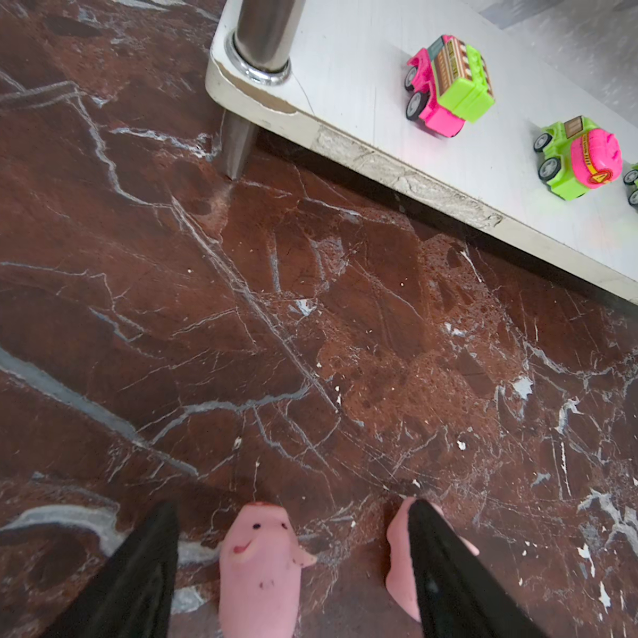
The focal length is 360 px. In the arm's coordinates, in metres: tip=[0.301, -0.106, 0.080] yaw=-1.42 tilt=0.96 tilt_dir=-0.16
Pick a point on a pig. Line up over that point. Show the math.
Pig: pixel (262, 556)
Going straight down, the gripper lands at: (232, 513)
Offset right in the picture ≈ 0.008 m
Offset up in the picture ≈ -0.012 m
Picture right, in the arm's axes = (cos(yaw), sin(yaw)) = (cos(-1.42), sin(-1.42)) = (0.150, -0.989)
Picture up, in the arm's axes = (-sin(yaw), cos(yaw)) = (0.989, 0.150)
Move = offset right × picture right + offset up × picture up = 0.008 × (0.150, -0.989) + (-0.012) × (0.989, 0.150) = (-0.011, -0.010) m
Goal = tip + move = (0.301, -0.106) + (-0.011, -0.010) = (0.290, -0.116) m
Distance to move = √((-0.011)² + (-0.010)²) = 0.015 m
Lined up to begin with (within 0.02 m)? 0.015 < 0.02, so yes
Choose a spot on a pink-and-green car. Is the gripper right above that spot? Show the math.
Pink-and-green car: pixel (446, 78)
Going straight down, the gripper lands at: (232, 513)
Offset right in the picture ≈ 0.070 m
Offset up in the picture ≈ 0.175 m
Picture right, in the arm's axes = (cos(yaw), sin(yaw)) = (cos(-1.42), sin(-1.42)) = (0.150, -0.989)
Picture up, in the arm's axes = (-sin(yaw), cos(yaw)) = (0.989, 0.150)
Move = offset right × picture right + offset up × picture up = 0.070 × (0.150, -0.989) + 0.175 × (0.989, 0.150) = (0.184, -0.043) m
Goal = tip + move = (0.301, -0.106) + (0.184, -0.043) = (0.485, -0.149) m
Distance to move = √(0.184² + (-0.043)²) = 0.189 m
Lined up (within 0.02 m)? 0.189 ≥ 0.02, so no
